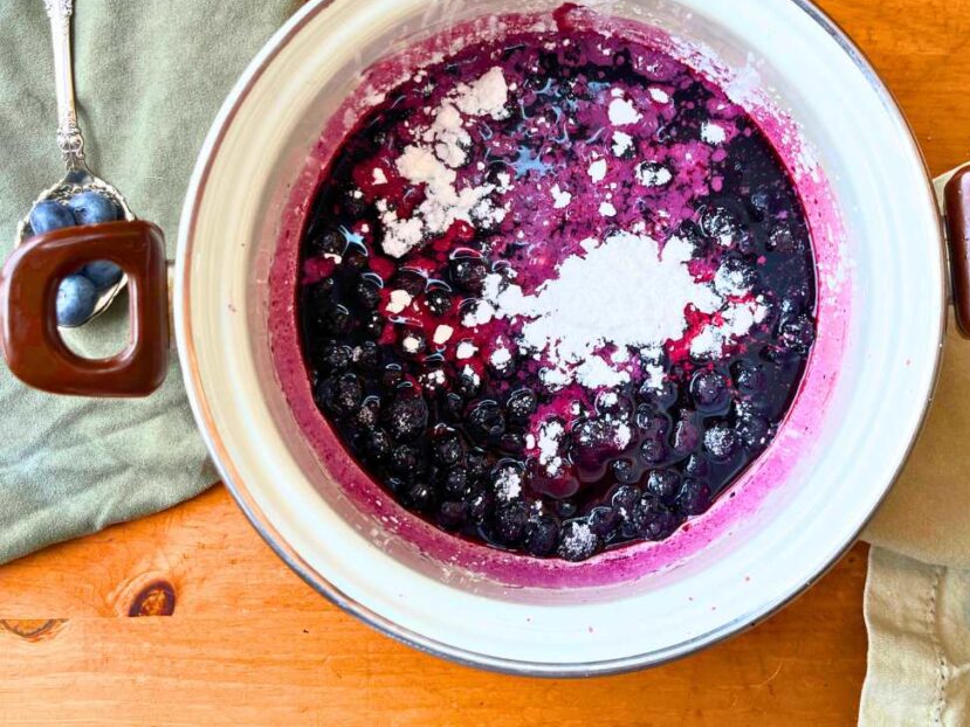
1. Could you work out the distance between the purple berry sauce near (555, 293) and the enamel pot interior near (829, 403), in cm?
8.8 centimeters
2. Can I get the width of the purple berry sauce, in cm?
15.7 centimeters
